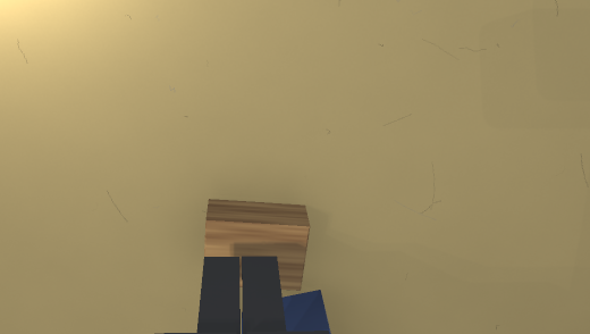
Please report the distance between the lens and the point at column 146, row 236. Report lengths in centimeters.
The range from the camera to the point at column 146, row 236 is 19.3 cm.
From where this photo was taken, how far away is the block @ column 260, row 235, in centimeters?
Relative to the camera, the block @ column 260, row 235 sits at a depth of 17.8 cm.
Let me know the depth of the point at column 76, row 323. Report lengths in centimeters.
The camera is separated from the point at column 76, row 323 by 20.8 cm.
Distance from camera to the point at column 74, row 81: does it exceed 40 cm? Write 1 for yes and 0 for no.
0
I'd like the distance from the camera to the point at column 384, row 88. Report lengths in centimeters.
The distance between the camera and the point at column 384, row 88 comes out to 17.6 cm.
